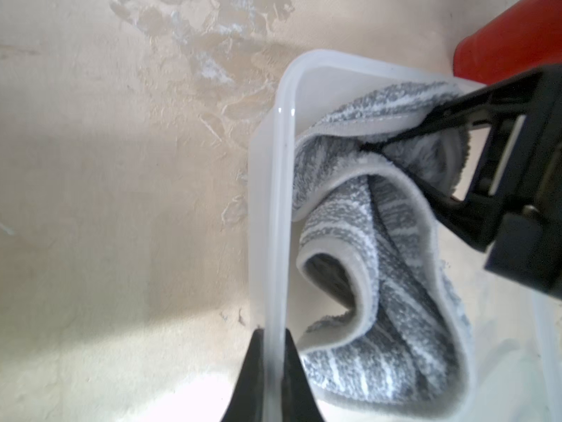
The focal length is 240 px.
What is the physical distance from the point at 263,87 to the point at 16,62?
0.451 feet

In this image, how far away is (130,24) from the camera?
0.458 feet

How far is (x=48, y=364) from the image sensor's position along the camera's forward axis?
0.114 metres

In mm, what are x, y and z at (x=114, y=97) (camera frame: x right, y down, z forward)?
(-97, -62, 133)

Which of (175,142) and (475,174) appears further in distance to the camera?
(175,142)

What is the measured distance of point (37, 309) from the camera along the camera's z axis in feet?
0.373

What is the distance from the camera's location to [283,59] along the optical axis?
0.175 m

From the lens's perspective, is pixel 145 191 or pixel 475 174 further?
pixel 145 191

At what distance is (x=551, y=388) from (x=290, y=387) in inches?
13.35

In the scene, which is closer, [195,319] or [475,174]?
[475,174]

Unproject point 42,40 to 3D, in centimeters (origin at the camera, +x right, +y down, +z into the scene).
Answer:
(-13.2, -8.8, 12.3)

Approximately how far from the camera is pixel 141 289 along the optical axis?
13.0 cm

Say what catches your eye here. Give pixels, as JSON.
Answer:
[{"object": "grey striped cloth", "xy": [377, 255]}]

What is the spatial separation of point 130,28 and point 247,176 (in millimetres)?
110

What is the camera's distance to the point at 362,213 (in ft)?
0.362

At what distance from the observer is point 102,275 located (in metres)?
0.124

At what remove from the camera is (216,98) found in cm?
15.5

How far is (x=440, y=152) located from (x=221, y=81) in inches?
5.48
